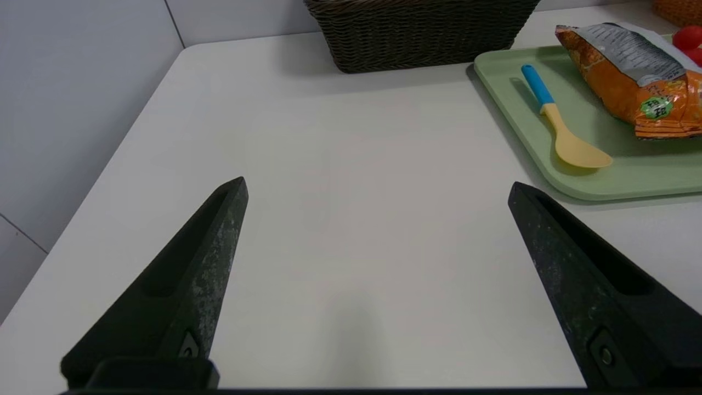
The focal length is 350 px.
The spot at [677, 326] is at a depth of 67 mm.
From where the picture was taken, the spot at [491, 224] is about 274 mm away.
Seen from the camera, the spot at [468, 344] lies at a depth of 212 mm.
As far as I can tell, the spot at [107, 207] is 325 mm from the camera.
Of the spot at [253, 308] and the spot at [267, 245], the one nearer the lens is the spot at [253, 308].
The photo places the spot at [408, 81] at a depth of 440 mm.
